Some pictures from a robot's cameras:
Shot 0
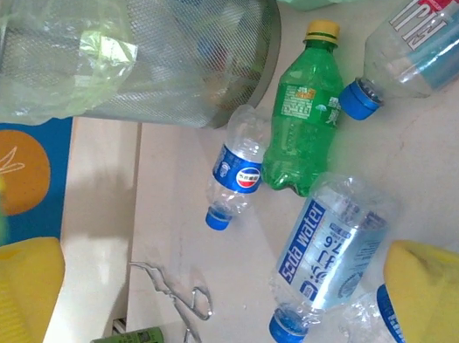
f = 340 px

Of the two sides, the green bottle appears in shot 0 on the right.
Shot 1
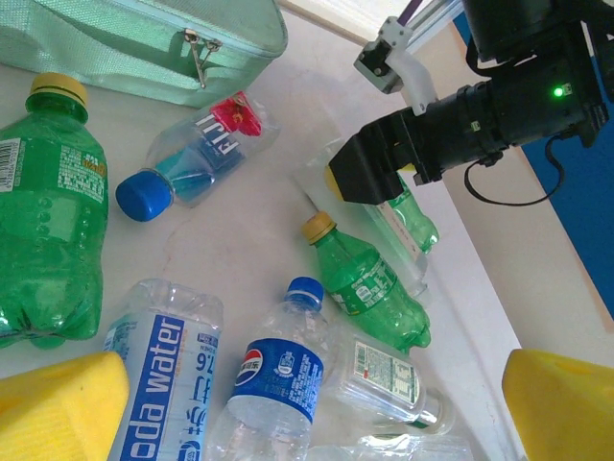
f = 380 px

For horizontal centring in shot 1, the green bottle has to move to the right.
